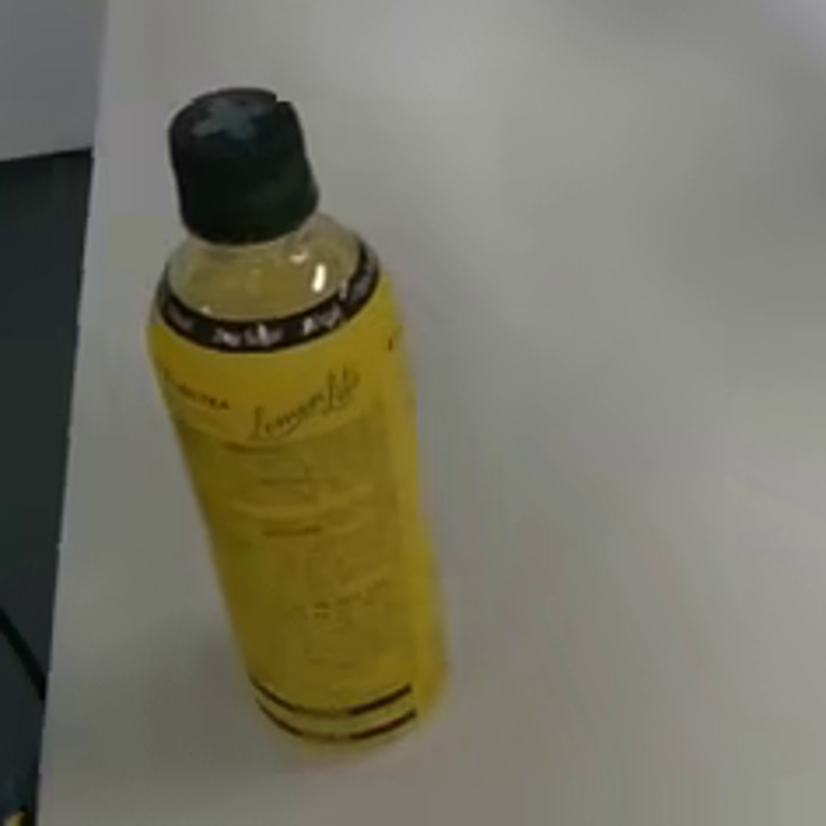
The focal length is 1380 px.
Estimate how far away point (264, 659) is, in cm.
40.5
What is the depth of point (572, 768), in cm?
42.3
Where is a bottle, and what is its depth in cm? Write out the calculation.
Position in the image: (285, 376)
Opposite edges: (183, 450), (407, 383)
Apparent size = √((407 - 183)² + (450 - 383)²) = 234 px
True size ≈ 5.9 cm
Distance from the camera = focal length × true size / apparent size = 1380 × 5.9 / 234 = 34.8 cm
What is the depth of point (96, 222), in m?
0.634
